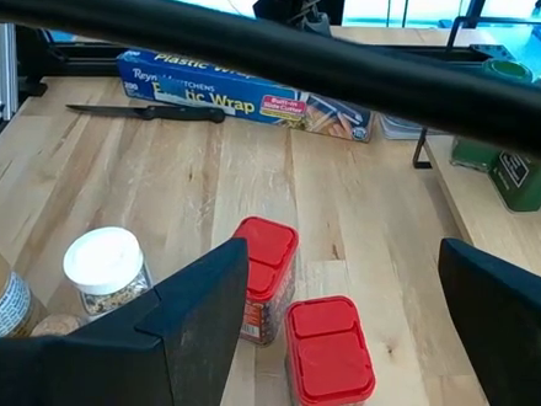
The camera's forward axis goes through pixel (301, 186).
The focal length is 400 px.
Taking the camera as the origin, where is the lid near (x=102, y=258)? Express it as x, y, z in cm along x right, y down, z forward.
-12.9, 4.5, 24.9
